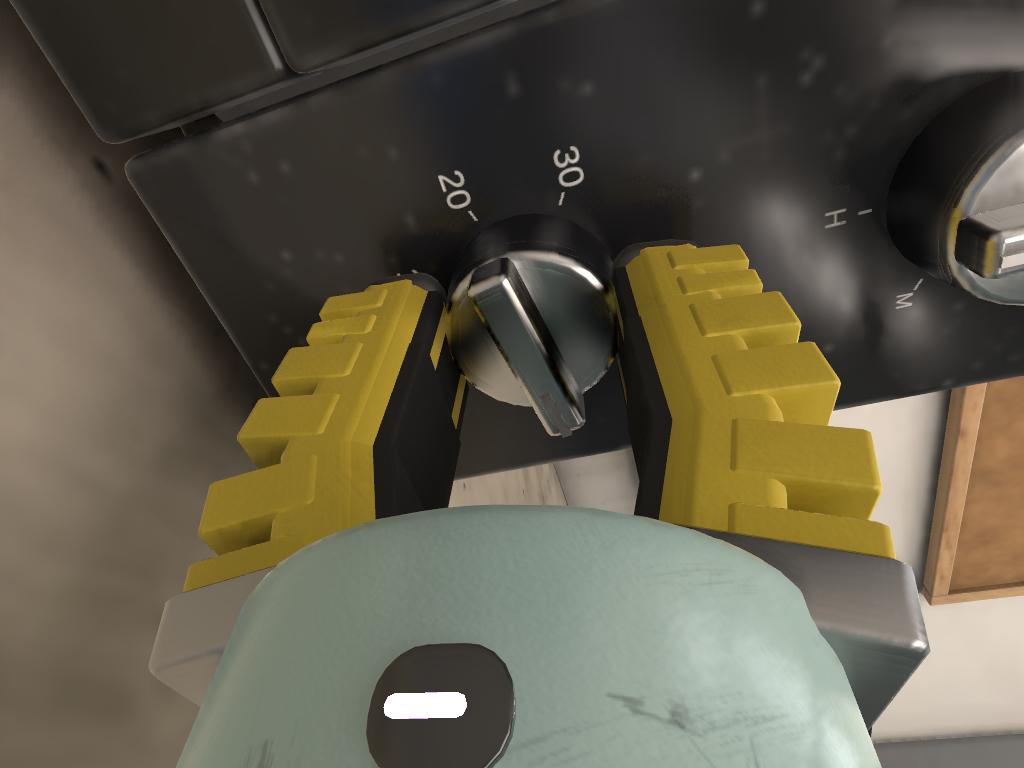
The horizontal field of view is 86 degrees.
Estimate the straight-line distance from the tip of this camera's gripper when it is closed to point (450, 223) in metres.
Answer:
0.036

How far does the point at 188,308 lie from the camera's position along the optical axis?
0.512 ft

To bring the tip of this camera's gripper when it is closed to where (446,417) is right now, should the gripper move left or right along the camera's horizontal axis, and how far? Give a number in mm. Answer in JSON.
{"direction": "left", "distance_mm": 18}

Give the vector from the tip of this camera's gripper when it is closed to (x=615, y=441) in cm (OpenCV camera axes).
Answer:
(2.5, 2.4, 3.9)

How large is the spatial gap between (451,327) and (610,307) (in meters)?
0.033

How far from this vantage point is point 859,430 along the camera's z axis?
0.220ft

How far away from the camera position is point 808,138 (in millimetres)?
112

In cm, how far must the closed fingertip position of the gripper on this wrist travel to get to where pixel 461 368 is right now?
1.7

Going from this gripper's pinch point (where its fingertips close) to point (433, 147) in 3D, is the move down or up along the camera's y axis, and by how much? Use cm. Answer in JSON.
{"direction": "up", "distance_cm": 4.3}

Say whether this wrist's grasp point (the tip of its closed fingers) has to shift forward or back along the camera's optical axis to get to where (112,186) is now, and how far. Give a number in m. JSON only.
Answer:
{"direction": "forward", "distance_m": 0.022}

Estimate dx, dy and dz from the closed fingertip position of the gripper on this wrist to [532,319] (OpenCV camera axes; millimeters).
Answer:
(-1, -5, -15)

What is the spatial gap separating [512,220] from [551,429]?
46mm

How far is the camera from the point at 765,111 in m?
0.109

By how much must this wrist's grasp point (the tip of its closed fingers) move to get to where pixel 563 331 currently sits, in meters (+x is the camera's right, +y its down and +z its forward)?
(0.006, -0.004, -0.004)

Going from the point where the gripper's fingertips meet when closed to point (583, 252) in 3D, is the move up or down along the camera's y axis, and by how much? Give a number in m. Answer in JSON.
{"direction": "up", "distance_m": 0.019}

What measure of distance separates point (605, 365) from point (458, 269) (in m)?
0.038

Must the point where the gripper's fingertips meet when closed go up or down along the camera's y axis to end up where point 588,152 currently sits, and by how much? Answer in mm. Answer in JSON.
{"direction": "up", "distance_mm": 41}

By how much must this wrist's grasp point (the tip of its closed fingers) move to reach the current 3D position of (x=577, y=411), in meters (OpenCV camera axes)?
(0.009, 0.013, -0.005)

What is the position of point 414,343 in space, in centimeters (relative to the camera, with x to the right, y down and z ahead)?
(-1.8, -0.7, 10.2)

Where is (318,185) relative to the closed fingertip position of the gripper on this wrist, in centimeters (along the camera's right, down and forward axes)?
(-4.8, -3.7, 0.5)
